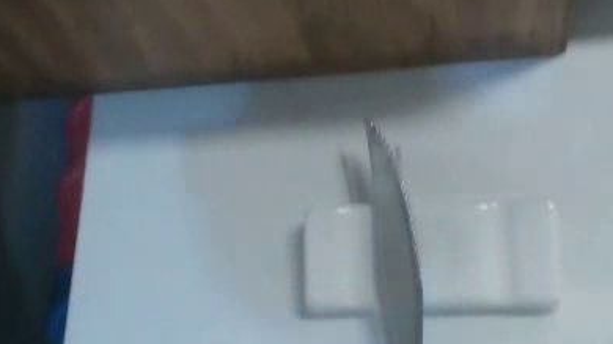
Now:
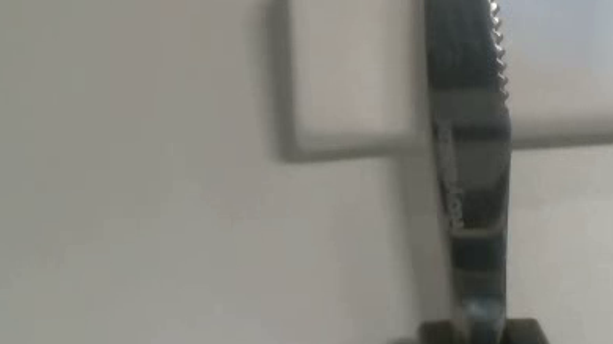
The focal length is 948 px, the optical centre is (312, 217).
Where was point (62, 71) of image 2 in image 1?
[186, 263]
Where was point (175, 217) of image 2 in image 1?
out of view
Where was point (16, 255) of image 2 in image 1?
out of view
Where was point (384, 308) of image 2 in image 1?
out of view
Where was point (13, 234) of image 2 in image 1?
out of view
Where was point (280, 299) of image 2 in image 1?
out of view
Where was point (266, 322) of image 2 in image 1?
out of view
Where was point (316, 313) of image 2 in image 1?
out of view
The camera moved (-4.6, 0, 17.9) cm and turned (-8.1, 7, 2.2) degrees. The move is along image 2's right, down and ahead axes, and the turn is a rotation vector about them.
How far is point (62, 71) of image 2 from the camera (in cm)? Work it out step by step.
In image 1: (186, 263)
Lens distortion: small
Without the rotation = (186, 263) rotated by (8.1, -7, -2.2) degrees = (64, 135)
Shift in y = 135 - 71 = 64 px
Pixels from centre = 135 - 217 = -82 px
Depth = (focal length * move down - pixels from centre * move ahead) / shift = (948 * 0 - (-82) * 17.9) / 64 = (0 - (-1467.8)) / 64 = 1467.8 / 64 = 22.9 cm
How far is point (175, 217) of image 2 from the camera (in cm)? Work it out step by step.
In image 1: out of view, so can't triangulate
Depth by eye ~ 22.6 cm
